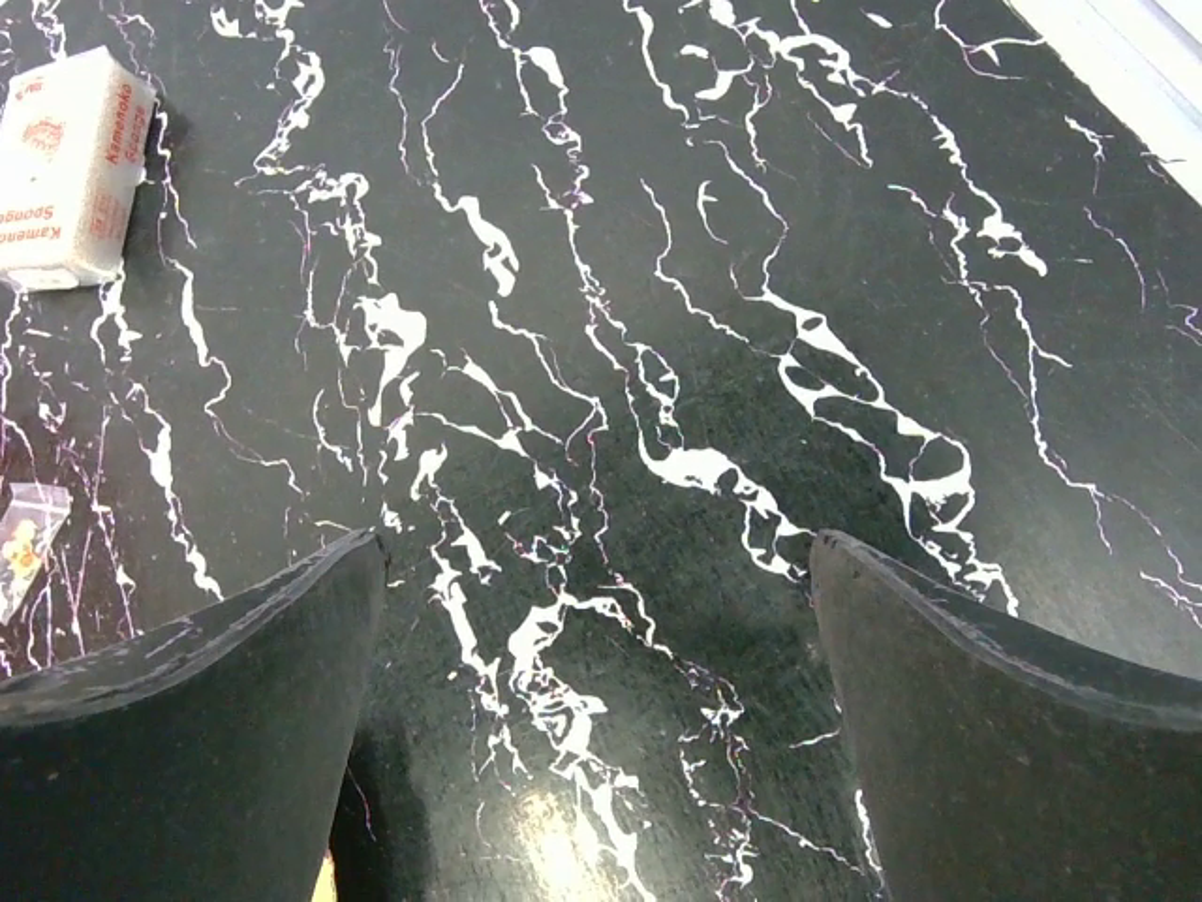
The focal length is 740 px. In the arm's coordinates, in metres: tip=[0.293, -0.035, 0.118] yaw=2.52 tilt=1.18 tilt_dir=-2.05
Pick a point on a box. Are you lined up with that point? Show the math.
Box: at (77, 111)
Where the gripper would land, going straight down: (703, 600)
Offset right in the image ≈ -0.287 m
Offset up in the image ≈ 0.240 m
Image right, in the arm's axes = (cos(yaw), sin(yaw)) = (cos(2.52), sin(2.52)) = (-0.813, 0.582)
Image up, in the arm's axes = (-sin(yaw), cos(yaw)) = (-0.582, -0.813)
Move = offset right × image right + offset up × image up = -0.287 × (-0.813, 0.582) + 0.240 × (-0.582, -0.813) = (0.094, -0.362) m
Target = tip + move = (0.293, -0.035) + (0.094, -0.362) = (0.387, -0.397) m
Distance to move = √(0.094² + (-0.362)²) = 0.374 m
Lined up (within 0.02 m)? 0.374 ≥ 0.02, so no
